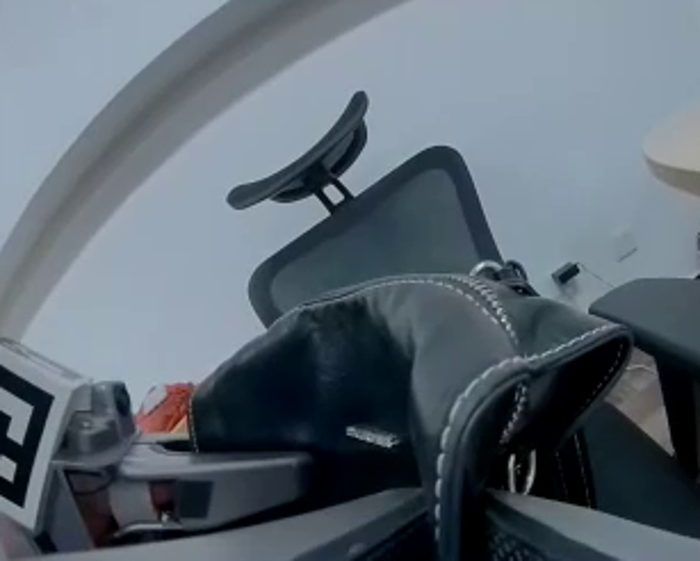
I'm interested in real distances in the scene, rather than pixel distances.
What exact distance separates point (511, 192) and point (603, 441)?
714 millimetres

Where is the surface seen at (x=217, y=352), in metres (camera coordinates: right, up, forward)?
(-0.401, -0.205, 1.046)

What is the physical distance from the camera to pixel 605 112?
2.569 feet

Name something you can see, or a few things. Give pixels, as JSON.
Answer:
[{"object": "black mesh office chair", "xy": [388, 226]}, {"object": "black leather bag", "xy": [365, 379]}]

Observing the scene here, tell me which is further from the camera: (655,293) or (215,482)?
(655,293)

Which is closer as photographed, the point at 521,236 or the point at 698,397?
the point at 698,397

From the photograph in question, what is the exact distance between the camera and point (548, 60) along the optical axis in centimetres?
78.2

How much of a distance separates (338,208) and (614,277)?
2.810 ft

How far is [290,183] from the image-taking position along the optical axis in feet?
2.33

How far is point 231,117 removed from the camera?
2.998 feet

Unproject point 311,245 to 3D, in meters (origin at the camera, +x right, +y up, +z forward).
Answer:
(-0.083, 0.075, 0.761)

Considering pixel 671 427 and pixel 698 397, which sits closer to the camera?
pixel 698 397

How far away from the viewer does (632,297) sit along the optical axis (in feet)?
0.80

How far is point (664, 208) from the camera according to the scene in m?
0.80

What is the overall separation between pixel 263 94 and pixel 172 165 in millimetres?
308

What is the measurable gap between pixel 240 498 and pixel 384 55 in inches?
38.44

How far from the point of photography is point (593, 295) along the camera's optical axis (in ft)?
2.90

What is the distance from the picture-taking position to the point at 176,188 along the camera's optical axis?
0.97 meters
